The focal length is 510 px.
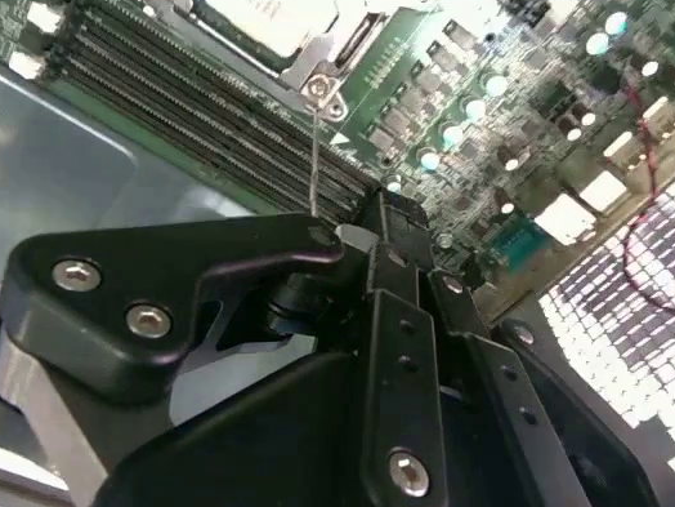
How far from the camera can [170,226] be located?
9.4 cm

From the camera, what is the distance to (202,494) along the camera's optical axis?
5.9 centimetres

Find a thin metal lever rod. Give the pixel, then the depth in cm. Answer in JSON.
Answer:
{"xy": [316, 152], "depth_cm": 22.7}

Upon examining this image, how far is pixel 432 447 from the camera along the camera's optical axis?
0.070 meters

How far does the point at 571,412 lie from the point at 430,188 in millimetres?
152

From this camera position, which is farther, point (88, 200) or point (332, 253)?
point (88, 200)

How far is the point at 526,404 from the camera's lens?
8.7cm

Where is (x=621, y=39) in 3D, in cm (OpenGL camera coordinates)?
(11.6, 8.8, -20.1)

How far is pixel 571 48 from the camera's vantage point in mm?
204

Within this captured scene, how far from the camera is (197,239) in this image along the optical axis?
94 mm

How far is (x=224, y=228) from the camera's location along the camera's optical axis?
0.101 meters

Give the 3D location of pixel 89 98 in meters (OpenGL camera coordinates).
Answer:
(-0.103, 0.065, -0.215)

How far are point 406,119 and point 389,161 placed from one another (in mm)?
24

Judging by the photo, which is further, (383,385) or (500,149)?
(500,149)

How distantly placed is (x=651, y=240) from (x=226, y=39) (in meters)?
0.183

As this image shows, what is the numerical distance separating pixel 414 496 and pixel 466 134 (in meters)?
0.189

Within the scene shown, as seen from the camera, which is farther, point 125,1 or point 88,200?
point 88,200

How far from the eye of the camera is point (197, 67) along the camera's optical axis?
0.680 ft
